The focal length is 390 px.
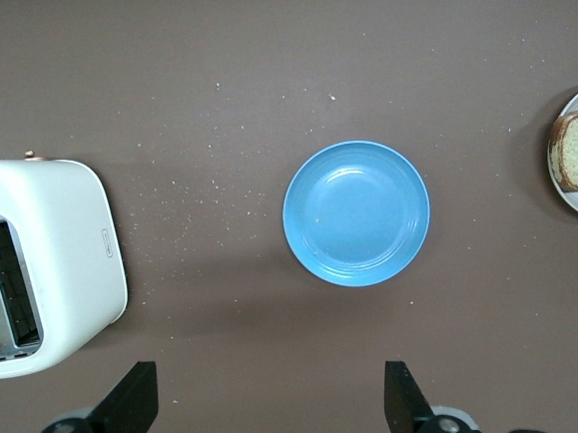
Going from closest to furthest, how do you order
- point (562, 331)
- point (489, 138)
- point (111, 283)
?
1. point (111, 283)
2. point (489, 138)
3. point (562, 331)

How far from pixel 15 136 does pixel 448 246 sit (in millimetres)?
616

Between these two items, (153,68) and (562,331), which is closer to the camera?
(153,68)

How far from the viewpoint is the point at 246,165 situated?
0.533m

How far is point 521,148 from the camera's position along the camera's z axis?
53.5cm

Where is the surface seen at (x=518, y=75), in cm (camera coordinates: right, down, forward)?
(31.5, -19.4, 52.3)

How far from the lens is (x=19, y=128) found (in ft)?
1.711

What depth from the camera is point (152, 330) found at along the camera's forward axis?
0.558 m

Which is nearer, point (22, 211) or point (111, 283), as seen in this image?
point (22, 211)

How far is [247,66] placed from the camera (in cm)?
51.7

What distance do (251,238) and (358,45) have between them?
0.983 ft

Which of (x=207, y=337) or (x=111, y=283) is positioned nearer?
(x=111, y=283)

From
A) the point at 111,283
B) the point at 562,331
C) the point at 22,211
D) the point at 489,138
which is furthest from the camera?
the point at 562,331

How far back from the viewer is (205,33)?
0.511 metres

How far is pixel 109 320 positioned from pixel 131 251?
9.7 cm

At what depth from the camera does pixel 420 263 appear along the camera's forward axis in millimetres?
553

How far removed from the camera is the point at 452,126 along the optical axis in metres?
0.530

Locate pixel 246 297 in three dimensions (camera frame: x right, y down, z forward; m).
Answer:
(-0.061, 0.117, 0.554)

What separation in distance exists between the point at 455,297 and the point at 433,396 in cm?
15.8

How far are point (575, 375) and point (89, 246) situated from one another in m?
0.717

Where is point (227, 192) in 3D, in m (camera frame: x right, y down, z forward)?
(-0.085, -0.033, 0.536)

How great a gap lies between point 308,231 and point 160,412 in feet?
1.155

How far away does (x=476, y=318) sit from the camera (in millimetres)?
563
